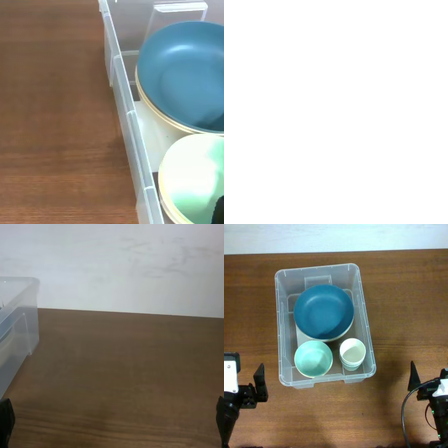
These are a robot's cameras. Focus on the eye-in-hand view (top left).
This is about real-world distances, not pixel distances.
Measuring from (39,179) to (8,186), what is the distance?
0.042m

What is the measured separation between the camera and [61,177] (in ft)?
1.246

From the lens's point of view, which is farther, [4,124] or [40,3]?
[40,3]

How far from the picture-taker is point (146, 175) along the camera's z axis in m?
0.252

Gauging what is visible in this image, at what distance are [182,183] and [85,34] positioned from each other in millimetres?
340

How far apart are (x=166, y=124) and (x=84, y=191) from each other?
0.167 metres

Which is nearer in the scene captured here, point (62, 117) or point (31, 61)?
point (62, 117)

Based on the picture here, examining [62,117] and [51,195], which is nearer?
[51,195]

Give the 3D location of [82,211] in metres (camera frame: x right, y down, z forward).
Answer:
(-0.039, 0.132, 0.357)

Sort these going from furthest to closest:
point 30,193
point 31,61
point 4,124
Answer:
point 31,61, point 4,124, point 30,193

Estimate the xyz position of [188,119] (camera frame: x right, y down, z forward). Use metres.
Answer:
(0.112, 0.012, 0.420)

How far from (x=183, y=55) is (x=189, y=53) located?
0.012 meters

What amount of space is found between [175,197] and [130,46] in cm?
28.2

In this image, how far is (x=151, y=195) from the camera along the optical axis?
24.1 cm

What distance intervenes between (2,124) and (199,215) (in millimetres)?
314

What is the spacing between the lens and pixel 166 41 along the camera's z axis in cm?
45.7

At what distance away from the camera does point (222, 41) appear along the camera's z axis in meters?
0.465

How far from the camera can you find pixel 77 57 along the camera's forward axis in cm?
51.3

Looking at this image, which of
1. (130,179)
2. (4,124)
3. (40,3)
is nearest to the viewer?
(130,179)

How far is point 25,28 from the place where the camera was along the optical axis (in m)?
0.550

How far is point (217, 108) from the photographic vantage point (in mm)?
440

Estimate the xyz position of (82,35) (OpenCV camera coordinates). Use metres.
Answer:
(-0.061, -0.153, 0.549)

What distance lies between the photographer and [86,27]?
565 mm
